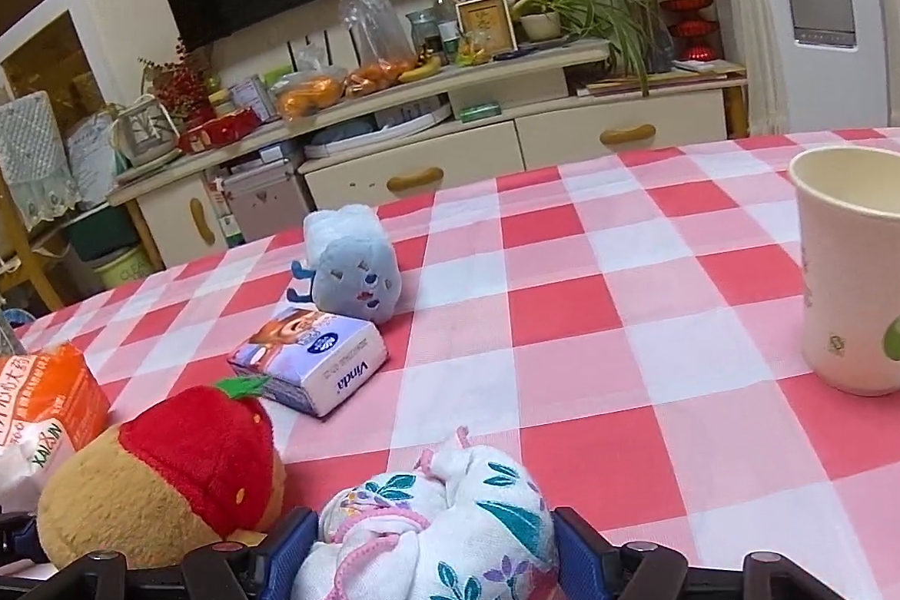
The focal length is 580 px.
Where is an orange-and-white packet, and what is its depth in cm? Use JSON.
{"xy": [31, 410], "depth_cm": 24.0}
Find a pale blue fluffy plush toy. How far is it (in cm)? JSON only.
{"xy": [351, 271], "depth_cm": 28.6}
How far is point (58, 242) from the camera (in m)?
1.49
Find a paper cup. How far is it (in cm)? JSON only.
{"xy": [877, 213], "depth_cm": 13.0}
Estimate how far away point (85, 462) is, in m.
0.16
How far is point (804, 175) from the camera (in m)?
0.17
